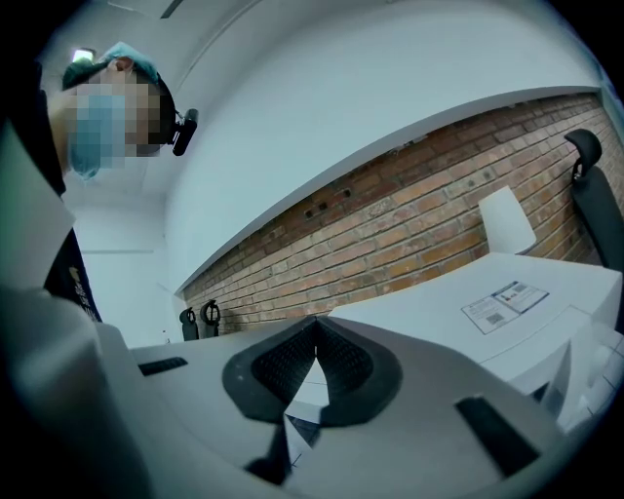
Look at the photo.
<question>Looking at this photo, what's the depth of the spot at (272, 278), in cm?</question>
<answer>Its depth is about 77.6 centimeters.</answer>
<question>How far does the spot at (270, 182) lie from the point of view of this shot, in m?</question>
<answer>It's 0.590 meters away.</answer>
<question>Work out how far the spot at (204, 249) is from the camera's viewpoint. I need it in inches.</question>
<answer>The depth is 36.3 inches.</answer>
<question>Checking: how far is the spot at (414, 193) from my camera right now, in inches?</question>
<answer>I'd estimate 18.0 inches.</answer>
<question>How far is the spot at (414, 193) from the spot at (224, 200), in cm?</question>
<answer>About 95.3 centimeters.</answer>
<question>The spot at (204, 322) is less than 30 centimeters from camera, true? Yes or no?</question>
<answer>No</answer>
